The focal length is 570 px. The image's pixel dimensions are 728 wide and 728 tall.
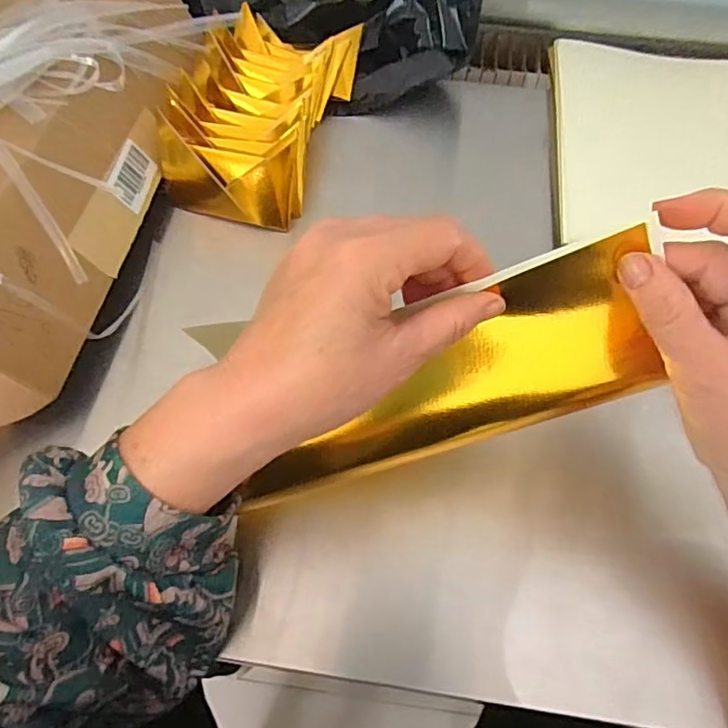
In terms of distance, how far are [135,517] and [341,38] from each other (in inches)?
17.15

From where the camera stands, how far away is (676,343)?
0.790 feet

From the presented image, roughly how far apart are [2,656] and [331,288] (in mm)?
202

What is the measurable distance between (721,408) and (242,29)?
1.561ft

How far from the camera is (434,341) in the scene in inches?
9.78

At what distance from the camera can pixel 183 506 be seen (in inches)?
9.23

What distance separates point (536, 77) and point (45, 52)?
0.420 m

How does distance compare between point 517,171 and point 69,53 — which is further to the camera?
point 517,171

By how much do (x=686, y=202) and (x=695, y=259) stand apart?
2.6 centimetres

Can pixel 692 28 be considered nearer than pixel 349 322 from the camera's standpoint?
No

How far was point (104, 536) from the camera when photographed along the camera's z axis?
0.232 m

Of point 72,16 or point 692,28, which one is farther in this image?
point 692,28

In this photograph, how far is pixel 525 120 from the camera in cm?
52.5

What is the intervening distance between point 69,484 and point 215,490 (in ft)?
0.207

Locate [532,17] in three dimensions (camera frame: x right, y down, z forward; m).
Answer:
(0.151, -0.312, 0.519)

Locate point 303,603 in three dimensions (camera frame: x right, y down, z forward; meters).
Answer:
(-0.075, 0.297, 0.710)

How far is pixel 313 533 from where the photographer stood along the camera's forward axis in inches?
28.00

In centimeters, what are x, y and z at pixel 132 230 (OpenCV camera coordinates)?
(-16.4, -9.4, 40.4)

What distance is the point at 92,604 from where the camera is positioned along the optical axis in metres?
0.231

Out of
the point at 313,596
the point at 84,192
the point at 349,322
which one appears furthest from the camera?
the point at 313,596

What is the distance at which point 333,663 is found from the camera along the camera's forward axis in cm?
68.3

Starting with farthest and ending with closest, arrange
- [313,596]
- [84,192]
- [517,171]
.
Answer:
[313,596]
[517,171]
[84,192]

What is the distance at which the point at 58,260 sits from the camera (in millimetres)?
347
